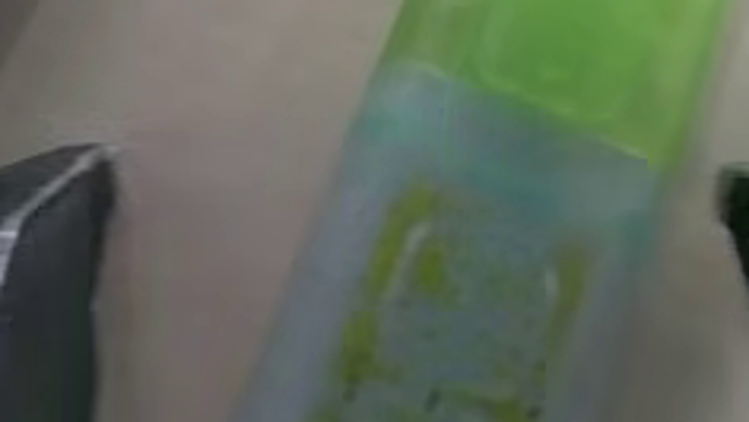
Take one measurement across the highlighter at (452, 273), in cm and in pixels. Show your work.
Actual size ≈ 2.5 cm
Opposite edges: (317, 220), (618, 338)
Size in pixels = √((618 − 317)² + (338 − 220)²) = 323 px
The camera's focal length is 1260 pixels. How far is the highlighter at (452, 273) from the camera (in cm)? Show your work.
Distance from the camera = focal length × actual size / size in pixels = 1260 × 2.5 / 323 = 9.8 cm
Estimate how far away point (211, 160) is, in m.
0.10
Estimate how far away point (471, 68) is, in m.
0.10
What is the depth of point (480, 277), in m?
0.10
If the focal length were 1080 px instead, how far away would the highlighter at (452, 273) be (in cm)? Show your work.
Distance from the camera = focal length × actual size / size in pixels = 1080 × 2.5 / 323 = 8.4 cm
